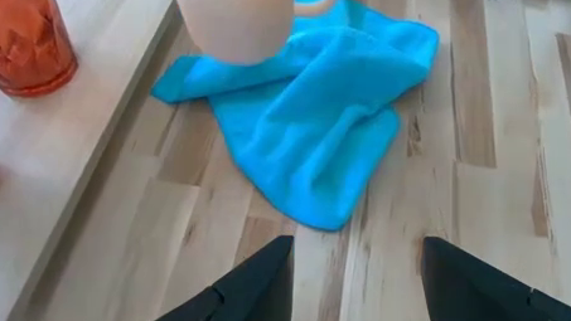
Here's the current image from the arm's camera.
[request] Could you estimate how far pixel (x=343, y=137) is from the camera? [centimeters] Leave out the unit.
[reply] 37.2
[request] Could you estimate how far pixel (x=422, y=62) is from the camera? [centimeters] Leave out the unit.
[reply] 41.7
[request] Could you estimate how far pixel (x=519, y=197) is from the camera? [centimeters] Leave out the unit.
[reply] 36.0
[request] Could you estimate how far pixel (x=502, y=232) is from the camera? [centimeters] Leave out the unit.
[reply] 34.1
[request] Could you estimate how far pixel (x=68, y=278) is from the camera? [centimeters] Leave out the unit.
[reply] 31.7
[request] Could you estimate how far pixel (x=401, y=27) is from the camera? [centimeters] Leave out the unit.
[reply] 45.9
